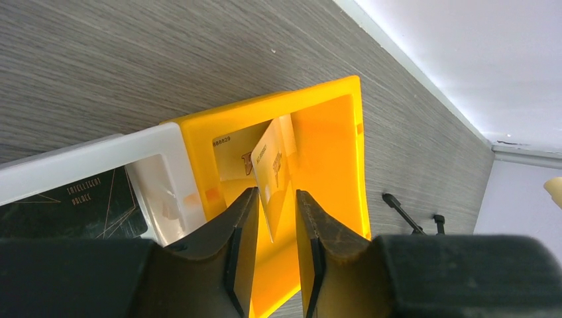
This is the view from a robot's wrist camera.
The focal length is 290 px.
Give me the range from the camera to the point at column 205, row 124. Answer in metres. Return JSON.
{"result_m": 0.121}
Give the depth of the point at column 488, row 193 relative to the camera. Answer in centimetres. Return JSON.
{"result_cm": 69.2}
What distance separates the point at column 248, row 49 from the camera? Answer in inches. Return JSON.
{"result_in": 8.5}
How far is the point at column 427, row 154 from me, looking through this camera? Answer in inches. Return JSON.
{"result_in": 17.4}
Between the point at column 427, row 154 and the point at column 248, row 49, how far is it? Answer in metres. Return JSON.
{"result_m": 0.346}
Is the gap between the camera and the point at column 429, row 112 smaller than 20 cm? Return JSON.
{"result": false}
